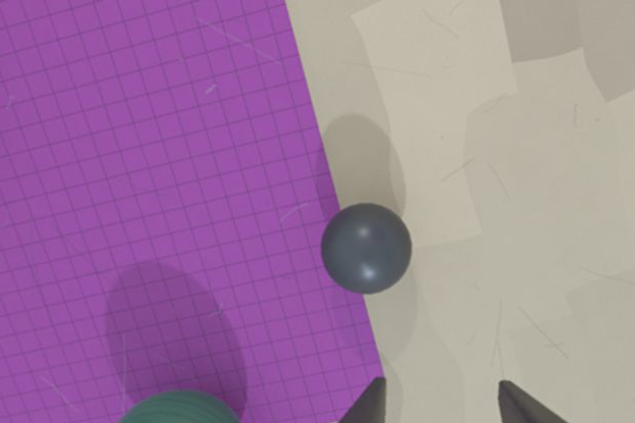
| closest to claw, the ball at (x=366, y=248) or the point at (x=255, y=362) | The ball at (x=366, y=248) |
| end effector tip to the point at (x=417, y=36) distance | 0.168 m |
